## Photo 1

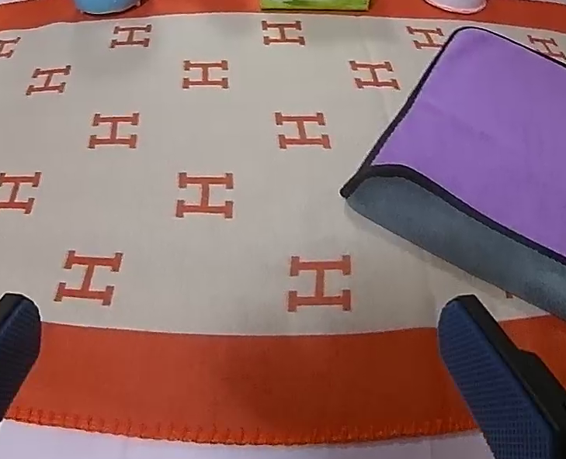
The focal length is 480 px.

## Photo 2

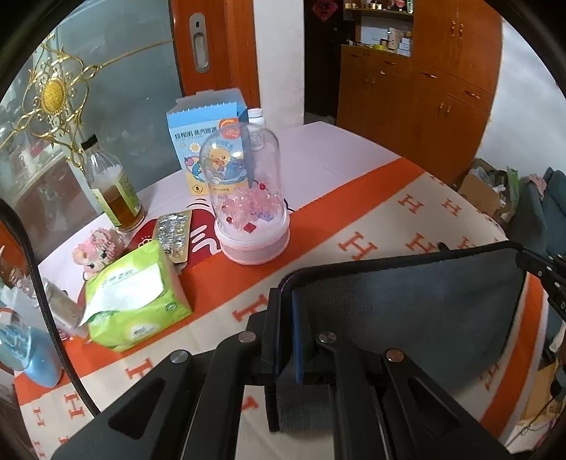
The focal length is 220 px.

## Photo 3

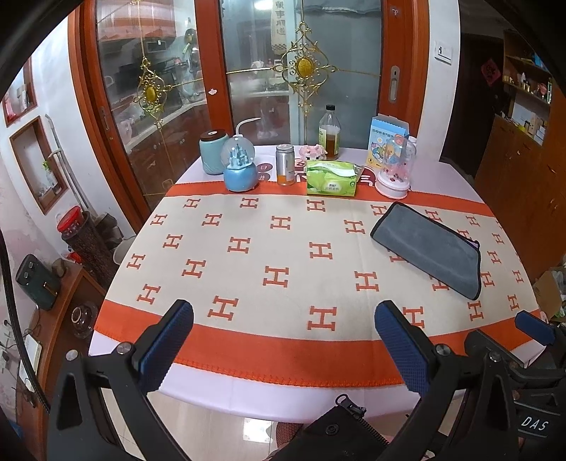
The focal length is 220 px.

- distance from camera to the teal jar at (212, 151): 24.8 in
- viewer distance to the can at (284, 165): 23.0 in
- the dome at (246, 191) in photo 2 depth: 9.2 in
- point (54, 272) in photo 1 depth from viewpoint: 13.6 in
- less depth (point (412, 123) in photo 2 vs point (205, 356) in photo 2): point (205, 356) in photo 2
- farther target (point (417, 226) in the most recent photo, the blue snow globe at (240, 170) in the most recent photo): the blue snow globe at (240, 170) in the most recent photo
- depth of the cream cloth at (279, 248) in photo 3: 18.2 in
